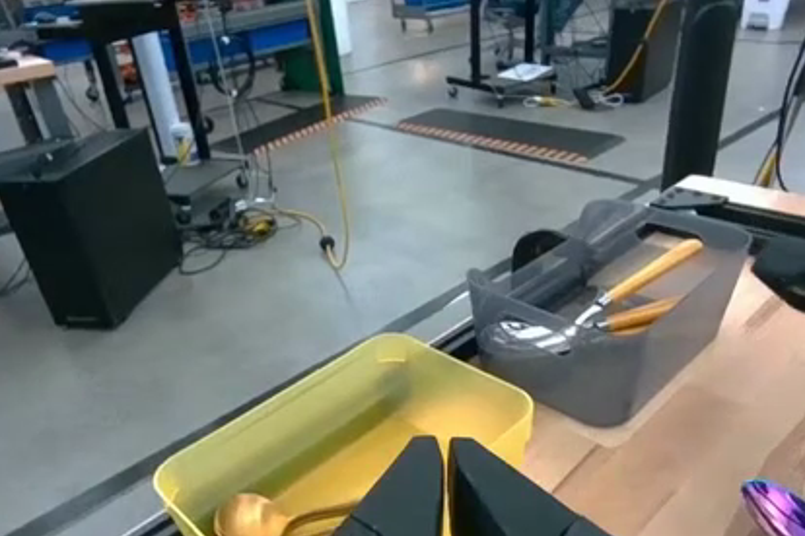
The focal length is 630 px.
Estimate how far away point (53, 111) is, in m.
2.41
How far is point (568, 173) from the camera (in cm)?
317.2
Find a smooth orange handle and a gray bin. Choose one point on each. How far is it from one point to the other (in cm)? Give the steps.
Smooth orange handle: pixel (667, 261), depth: about 50.5 cm
Gray bin: pixel (595, 379), depth: about 41.3 cm
Gap in the image plane: about 12.8 cm
Depth gap = 50.5 - 41.3 = 9.2 cm
Straight-line distance = sqrt(gap in the image plane^2 + depth gap^2) = sqrt(12.8^2 + 9.2^2) = 15.8 cm
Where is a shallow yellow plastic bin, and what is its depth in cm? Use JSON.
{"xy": [306, 451], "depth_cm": 41.0}
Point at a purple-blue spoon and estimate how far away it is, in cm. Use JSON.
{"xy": [802, 531], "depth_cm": 32.2}
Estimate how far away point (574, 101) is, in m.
4.16
